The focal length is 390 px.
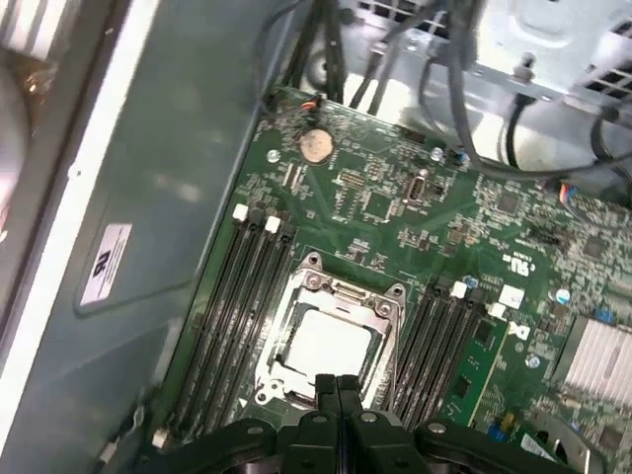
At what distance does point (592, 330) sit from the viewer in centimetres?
22.8

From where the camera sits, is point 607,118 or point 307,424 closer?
point 307,424

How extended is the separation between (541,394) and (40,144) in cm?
27.9

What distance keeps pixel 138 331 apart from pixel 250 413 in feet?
0.323

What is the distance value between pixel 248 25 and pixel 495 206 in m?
0.173

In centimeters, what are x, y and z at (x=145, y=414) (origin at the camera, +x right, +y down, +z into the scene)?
(-10.5, 10.8, 24.2)

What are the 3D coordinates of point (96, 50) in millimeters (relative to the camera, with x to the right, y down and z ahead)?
(-55, -48, 98)

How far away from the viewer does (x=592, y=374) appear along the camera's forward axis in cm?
22.8

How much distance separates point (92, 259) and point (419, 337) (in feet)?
0.601

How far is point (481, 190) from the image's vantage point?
0.240 meters

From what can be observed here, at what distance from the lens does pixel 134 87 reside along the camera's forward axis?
107mm

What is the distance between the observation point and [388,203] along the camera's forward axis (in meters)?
0.243

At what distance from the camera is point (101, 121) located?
9.9 centimetres

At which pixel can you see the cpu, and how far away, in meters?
(330, 346), 0.237 meters

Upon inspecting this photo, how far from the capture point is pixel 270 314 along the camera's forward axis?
0.246 metres

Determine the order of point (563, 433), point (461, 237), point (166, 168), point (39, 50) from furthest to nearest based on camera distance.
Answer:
point (39, 50) > point (461, 237) > point (563, 433) > point (166, 168)

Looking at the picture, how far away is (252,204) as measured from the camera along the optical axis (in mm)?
247

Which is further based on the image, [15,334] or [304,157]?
[304,157]
